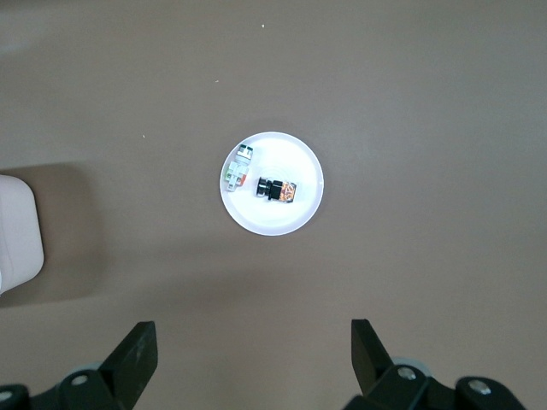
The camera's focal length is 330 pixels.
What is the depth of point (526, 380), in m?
0.618
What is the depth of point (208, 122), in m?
0.602
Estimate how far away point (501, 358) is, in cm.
61.7
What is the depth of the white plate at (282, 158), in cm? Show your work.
Actual span: about 18.5 cm
Edges: (271, 131), (271, 235)
Span in the image = 235 - 131 = 104 px
Distance from the camera = focal length * actual span / span in the image = 330 * 18.5 / 104 = 58.7 cm
